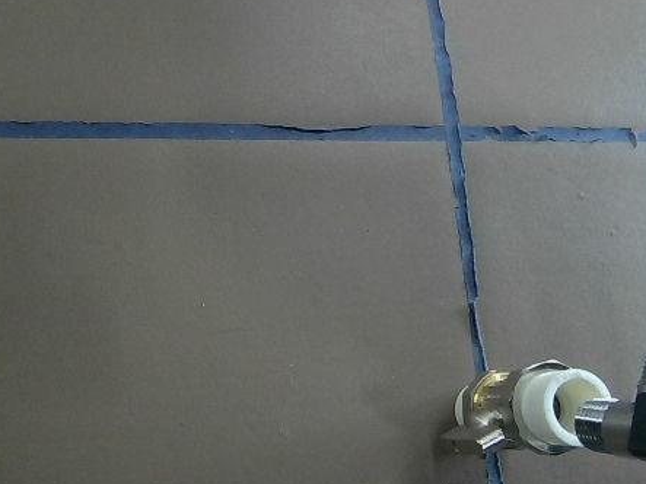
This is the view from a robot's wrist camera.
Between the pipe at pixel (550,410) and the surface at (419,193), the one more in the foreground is the pipe at pixel (550,410).
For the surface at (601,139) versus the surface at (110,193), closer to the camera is the surface at (110,193).
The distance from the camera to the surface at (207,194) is 15 inches.
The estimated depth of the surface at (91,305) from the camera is 14 inches.
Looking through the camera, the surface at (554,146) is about 17 inches away.
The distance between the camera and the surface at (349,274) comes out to 15 inches.
